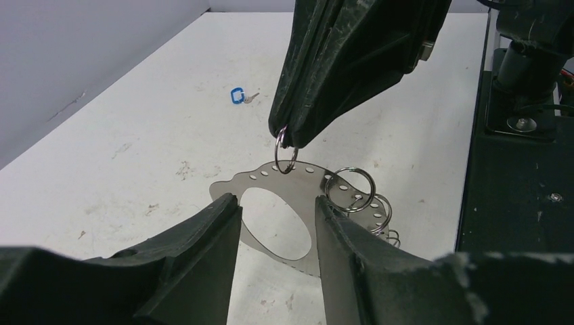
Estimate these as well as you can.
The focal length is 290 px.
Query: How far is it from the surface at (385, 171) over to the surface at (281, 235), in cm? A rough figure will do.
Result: 15 cm
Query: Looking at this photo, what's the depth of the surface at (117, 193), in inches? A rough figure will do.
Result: 16 in
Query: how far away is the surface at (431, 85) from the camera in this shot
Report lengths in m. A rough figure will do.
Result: 0.44 m
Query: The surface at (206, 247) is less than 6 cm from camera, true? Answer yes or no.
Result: No
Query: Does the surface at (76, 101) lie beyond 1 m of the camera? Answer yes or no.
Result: No
